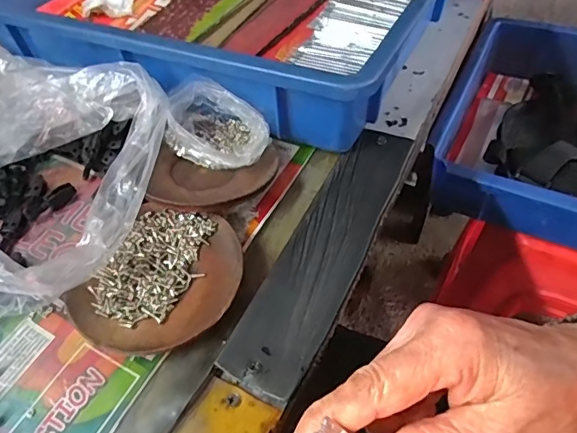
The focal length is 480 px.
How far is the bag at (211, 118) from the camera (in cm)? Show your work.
Edges: (163, 136), (270, 136)
True span ≈ 8.4 cm
Span in pixels = 270 - 163 = 107 px
Depth = focal length · true span / span in pixels = 480 · 8.4 / 107 = 37.7 cm
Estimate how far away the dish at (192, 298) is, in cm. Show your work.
Edges: (223, 218), (98, 348)
True span ≈ 11.8 cm
Span in pixels = √((223 - 98)² + (348 - 218)²) = 180 px
Depth = focal length · true span / span in pixels = 480 · 11.8 / 180 = 31.5 cm
